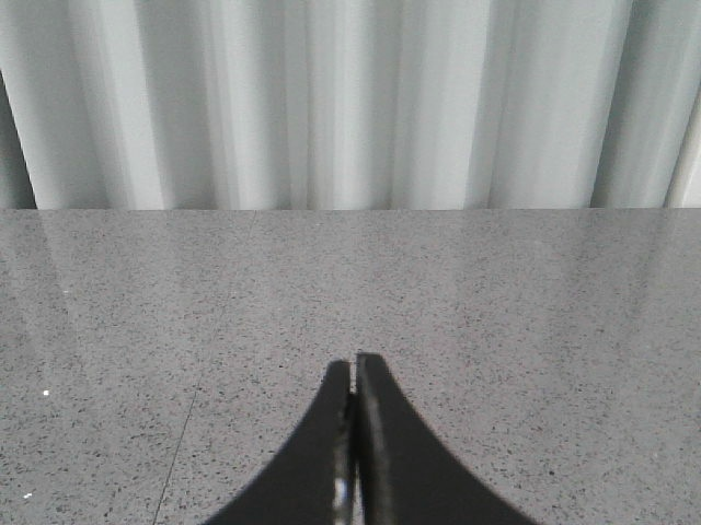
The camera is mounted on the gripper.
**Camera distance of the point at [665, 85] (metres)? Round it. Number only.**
0.66

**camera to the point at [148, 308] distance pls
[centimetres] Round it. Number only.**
50

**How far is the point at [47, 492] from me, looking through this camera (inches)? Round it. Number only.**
13

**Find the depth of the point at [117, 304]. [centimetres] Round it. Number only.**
50

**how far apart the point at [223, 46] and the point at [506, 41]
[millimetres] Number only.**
331

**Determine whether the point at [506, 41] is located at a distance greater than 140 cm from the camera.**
No.

